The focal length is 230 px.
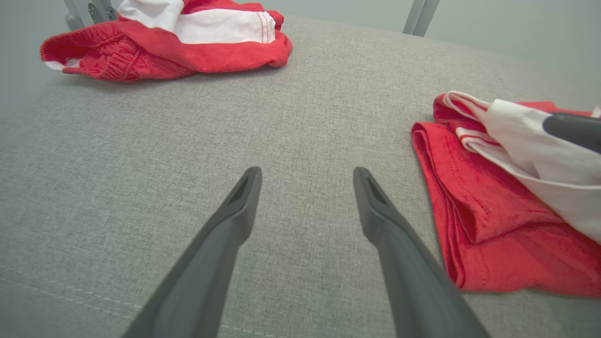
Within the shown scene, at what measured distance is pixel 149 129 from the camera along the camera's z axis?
0.19 meters

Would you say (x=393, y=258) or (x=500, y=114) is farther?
(x=500, y=114)

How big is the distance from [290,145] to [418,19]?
716 mm

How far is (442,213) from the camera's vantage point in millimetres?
155

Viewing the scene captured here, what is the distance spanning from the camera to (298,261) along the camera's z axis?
0.457ft

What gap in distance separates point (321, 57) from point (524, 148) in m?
0.22

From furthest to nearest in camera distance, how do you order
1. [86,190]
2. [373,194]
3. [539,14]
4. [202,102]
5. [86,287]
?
1. [539,14]
2. [202,102]
3. [86,190]
4. [86,287]
5. [373,194]

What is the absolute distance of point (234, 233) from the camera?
78 millimetres

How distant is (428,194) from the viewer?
16.7 centimetres

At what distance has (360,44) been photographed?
0.32m

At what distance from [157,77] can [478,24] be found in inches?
33.00

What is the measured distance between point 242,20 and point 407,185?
23.1cm

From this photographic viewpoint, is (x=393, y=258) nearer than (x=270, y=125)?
Yes

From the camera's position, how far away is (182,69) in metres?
0.22

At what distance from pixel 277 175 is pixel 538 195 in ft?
0.57

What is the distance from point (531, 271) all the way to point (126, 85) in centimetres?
35.5

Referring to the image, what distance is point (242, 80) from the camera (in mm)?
234

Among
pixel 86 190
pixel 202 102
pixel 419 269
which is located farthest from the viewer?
pixel 202 102

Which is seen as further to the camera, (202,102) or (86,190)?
(202,102)

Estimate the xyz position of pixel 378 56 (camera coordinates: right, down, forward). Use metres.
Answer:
(0.104, -0.137, 0.295)

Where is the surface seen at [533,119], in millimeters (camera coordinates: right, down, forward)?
(144, -25, 133)

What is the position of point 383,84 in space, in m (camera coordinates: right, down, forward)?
(0.092, -0.084, 0.247)

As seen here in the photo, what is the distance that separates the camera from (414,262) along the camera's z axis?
6.2 cm
